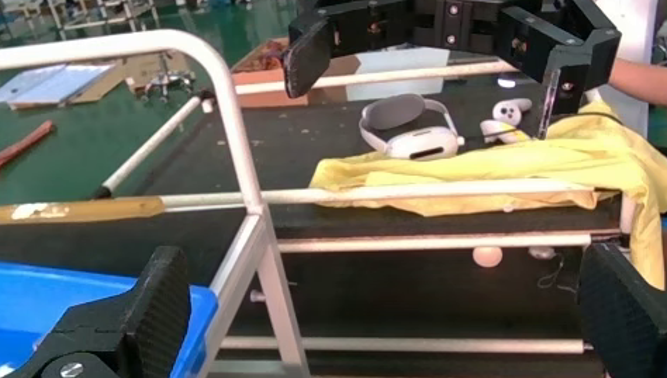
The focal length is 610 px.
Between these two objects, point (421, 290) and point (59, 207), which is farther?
point (421, 290)

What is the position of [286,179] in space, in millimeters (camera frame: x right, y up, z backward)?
(-104, 20, -1369)

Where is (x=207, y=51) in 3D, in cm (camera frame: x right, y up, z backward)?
(-14.6, 15.9, -72.8)

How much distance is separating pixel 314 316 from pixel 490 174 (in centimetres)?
63.4

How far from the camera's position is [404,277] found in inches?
64.11

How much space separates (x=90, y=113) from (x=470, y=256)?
149.70 inches

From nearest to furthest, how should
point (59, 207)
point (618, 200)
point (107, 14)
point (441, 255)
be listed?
point (59, 207) → point (618, 200) → point (441, 255) → point (107, 14)

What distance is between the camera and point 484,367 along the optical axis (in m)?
1.40

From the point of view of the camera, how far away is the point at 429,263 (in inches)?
65.68

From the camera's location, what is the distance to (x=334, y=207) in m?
1.23

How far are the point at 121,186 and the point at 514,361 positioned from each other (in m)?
1.01

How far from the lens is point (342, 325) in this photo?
151.7 cm

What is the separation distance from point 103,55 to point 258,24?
5540mm

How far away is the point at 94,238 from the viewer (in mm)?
789

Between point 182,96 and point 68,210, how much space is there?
4.21 m

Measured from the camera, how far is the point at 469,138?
1364mm

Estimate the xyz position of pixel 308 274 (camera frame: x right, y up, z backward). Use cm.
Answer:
(-6.8, -23.8, -167.6)

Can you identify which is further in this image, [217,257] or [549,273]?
[549,273]

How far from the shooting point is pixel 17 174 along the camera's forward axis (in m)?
3.82

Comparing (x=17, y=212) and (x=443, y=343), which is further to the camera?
(x=443, y=343)

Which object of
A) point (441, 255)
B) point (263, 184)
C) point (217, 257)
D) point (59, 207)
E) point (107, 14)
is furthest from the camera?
point (107, 14)

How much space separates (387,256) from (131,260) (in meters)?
1.05

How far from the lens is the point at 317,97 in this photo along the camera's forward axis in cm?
183.4
